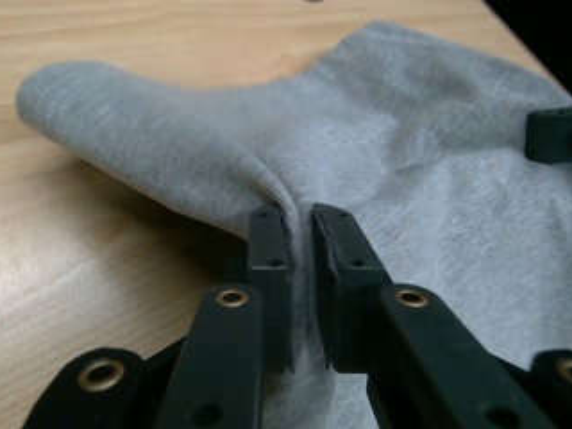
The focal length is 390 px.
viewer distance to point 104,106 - 11.6 cm
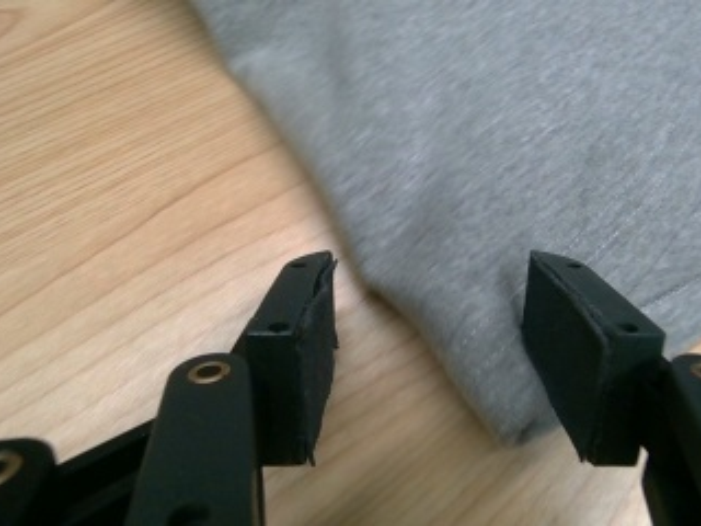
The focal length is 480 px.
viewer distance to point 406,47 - 13.7 cm
